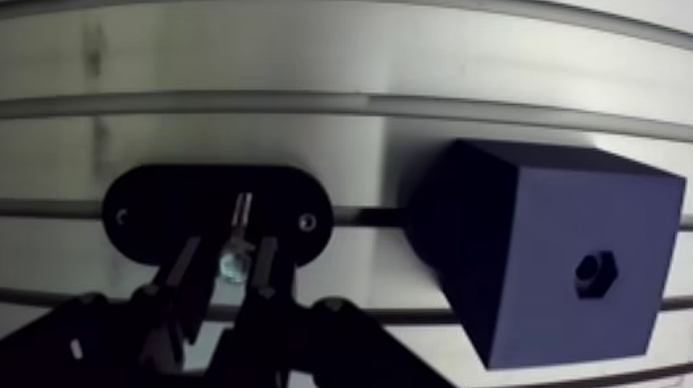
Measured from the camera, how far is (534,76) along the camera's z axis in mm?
216

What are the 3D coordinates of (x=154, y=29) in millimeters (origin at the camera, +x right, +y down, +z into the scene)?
(-83, -72, 201)

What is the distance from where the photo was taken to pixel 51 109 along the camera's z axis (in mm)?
210

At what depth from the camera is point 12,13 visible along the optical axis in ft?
0.646

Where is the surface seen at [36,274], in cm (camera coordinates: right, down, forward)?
(-16.0, 4.1, 22.2)

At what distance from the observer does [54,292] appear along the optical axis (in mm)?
225

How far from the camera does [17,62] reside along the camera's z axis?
0.197 meters

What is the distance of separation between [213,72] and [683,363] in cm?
33.0

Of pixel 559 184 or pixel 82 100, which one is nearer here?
pixel 559 184

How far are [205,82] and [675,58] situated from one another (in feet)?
0.770

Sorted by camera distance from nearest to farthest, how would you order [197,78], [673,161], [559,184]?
[559,184] → [197,78] → [673,161]

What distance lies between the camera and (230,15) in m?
0.202

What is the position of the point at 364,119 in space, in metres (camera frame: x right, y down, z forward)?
(0.008, -0.032, 0.217)

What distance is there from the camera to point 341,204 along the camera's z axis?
0.225 meters

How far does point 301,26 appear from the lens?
0.674 feet

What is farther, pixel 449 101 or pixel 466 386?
pixel 466 386

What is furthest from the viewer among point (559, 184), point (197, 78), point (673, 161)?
point (673, 161)

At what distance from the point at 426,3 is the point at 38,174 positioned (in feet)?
0.653

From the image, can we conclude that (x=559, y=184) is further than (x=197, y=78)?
No

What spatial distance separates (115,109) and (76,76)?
25mm

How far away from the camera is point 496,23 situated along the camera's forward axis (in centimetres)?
21.0

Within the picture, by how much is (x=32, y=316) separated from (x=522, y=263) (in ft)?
0.791

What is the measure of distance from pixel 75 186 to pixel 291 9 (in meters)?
0.128
